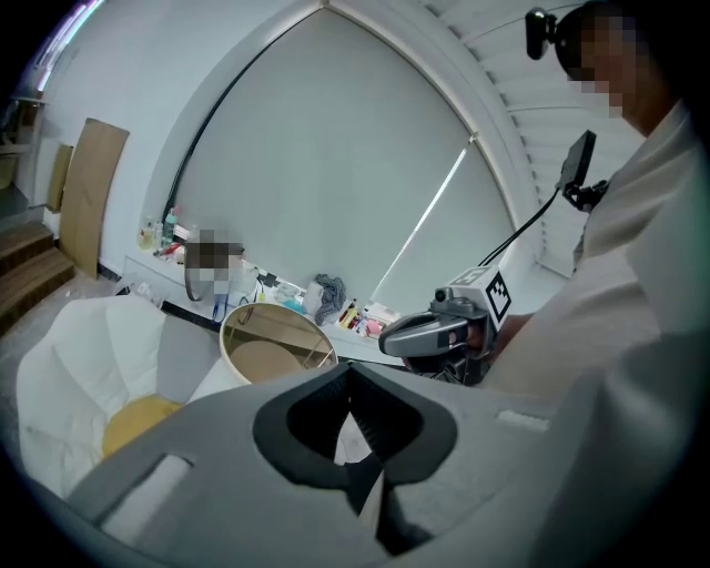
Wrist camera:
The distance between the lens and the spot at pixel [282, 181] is 95.5 cm.
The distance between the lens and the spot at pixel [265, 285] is 120.0 cm.
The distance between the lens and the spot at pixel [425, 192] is 126.4 cm.
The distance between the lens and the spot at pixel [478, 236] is 167.4 cm.
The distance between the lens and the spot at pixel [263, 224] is 103.1 cm.
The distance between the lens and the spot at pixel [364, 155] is 102.2 cm.
